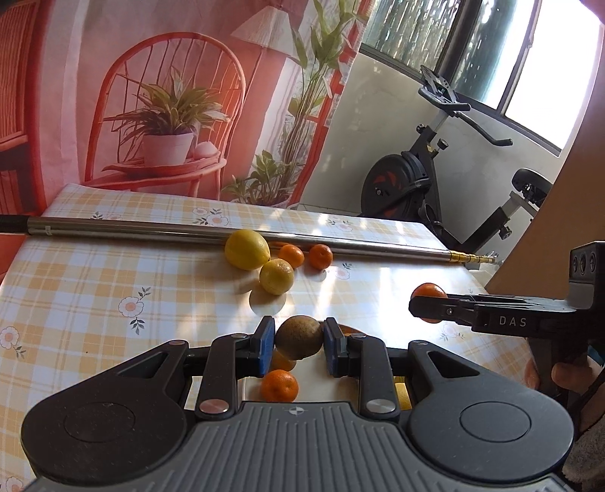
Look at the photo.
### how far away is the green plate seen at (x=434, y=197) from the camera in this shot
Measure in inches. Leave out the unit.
can't see any green plate

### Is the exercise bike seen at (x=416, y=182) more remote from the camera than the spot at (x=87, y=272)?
yes

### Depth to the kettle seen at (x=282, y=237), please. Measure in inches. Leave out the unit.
not in frame

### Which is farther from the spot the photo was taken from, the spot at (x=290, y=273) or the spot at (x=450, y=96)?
spot at (x=450, y=96)

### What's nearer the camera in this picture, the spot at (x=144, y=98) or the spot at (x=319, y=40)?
spot at (x=144, y=98)

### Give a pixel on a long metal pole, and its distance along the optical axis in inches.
(x=151, y=229), 14.3 inches

